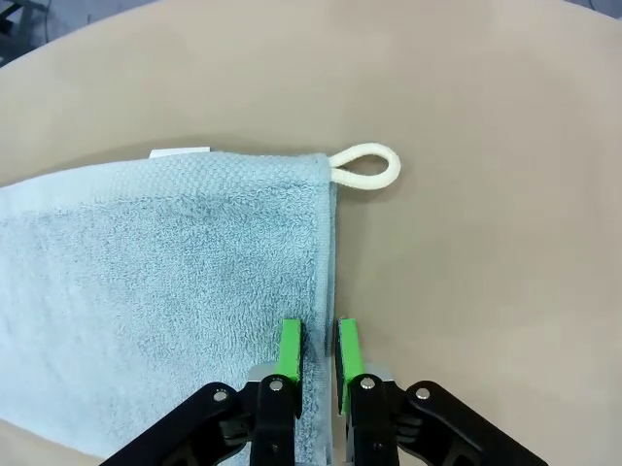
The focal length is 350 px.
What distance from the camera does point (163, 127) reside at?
15.2 cm

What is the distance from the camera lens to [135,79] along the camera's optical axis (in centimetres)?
15.0

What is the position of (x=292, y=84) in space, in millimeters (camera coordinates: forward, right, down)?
(145, -9, -68)

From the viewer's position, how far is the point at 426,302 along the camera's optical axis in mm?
153

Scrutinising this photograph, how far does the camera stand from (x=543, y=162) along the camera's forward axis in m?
0.140

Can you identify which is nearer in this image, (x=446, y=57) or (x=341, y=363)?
(x=341, y=363)

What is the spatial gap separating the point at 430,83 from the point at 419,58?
1.3 centimetres

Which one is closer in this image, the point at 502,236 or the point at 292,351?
the point at 292,351

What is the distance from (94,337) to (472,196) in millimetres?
211

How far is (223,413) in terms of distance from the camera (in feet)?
0.291

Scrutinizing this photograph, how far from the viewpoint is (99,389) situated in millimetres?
174

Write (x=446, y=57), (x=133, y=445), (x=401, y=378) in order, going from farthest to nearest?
(x=401, y=378)
(x=446, y=57)
(x=133, y=445)

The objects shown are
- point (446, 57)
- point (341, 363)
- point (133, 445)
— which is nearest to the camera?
point (133, 445)

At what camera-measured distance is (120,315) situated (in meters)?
0.164

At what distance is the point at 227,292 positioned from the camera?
156 millimetres

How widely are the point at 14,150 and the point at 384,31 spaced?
22.9cm

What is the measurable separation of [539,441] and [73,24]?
1748 mm

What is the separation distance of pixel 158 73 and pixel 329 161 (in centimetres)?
9.7

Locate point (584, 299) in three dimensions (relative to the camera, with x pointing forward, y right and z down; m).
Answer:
(0.146, 0.145, 0.032)

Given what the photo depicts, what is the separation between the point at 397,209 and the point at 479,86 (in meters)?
0.070

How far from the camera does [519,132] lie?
0.139 metres

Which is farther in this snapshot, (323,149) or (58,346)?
(58,346)

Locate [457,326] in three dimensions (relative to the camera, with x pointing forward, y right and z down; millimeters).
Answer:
(153, 68, 41)
